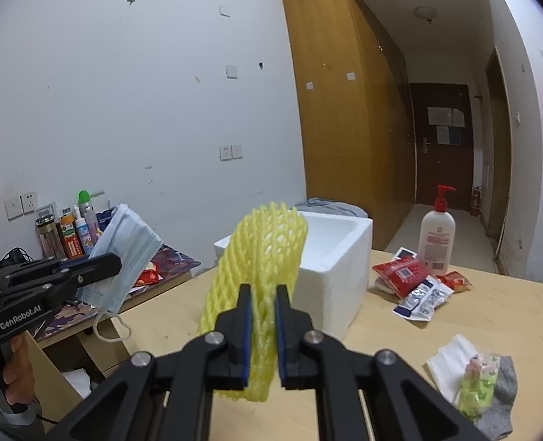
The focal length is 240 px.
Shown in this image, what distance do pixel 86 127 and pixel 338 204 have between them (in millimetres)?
1709

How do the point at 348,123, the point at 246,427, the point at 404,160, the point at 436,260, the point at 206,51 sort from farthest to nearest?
the point at 404,160 > the point at 348,123 > the point at 206,51 > the point at 436,260 > the point at 246,427

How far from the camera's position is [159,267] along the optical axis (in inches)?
24.47

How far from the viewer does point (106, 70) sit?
758 millimetres

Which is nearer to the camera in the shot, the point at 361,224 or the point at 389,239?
the point at 361,224

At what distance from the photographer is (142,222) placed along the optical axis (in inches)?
7.25

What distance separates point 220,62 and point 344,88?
0.898 m

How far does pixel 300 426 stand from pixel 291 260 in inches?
8.89

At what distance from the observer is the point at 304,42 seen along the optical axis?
5.156 ft

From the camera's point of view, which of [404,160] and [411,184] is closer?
[404,160]

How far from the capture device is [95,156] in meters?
0.821

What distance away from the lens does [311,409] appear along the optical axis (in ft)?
0.715

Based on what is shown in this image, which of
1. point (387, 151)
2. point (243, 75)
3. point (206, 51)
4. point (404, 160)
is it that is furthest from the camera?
point (404, 160)

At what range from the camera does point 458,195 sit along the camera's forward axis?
303.9 centimetres

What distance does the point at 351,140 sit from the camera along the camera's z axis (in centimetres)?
164.1

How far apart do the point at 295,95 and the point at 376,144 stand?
0.759 m

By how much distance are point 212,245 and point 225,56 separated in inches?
47.16

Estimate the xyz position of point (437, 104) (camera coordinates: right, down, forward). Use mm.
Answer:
(2677, -1892, 2844)

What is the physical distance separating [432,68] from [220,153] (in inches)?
150.81

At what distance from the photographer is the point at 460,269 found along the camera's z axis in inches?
17.27

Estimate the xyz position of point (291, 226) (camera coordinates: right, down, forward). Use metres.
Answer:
(0.011, 0.003, 0.132)

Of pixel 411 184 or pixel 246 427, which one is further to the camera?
pixel 411 184

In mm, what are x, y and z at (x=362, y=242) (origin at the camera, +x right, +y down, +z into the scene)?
(126, 30, 316)
